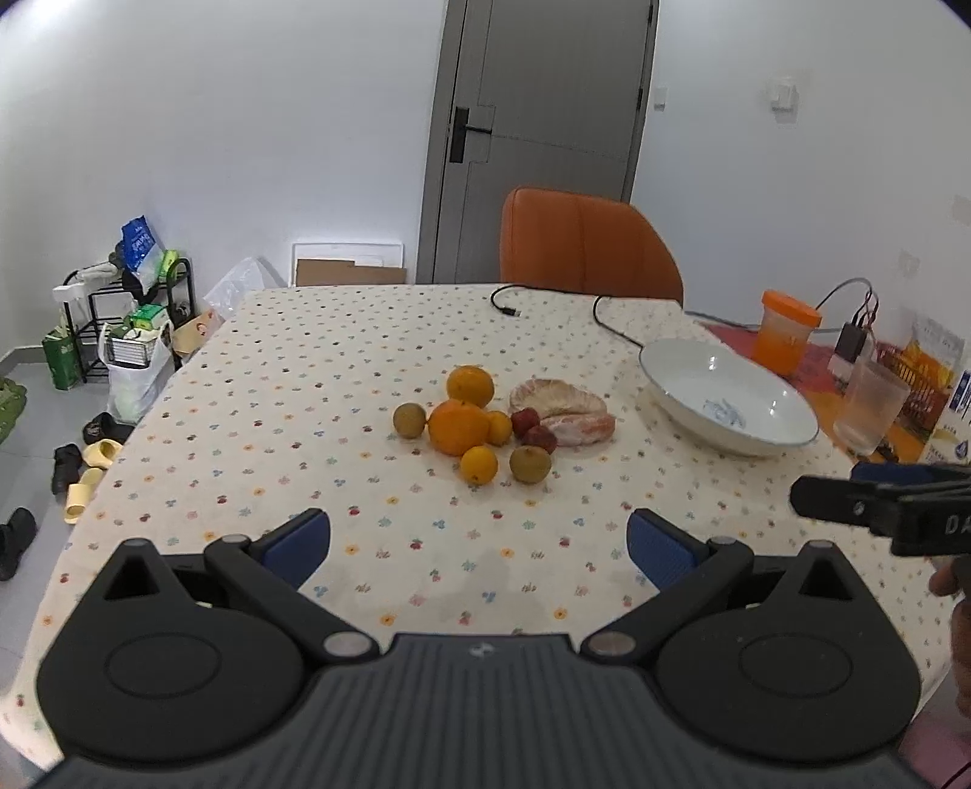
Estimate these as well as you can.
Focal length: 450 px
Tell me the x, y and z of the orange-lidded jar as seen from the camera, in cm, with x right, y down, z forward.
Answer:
(44.3, -11.2, 54.4)
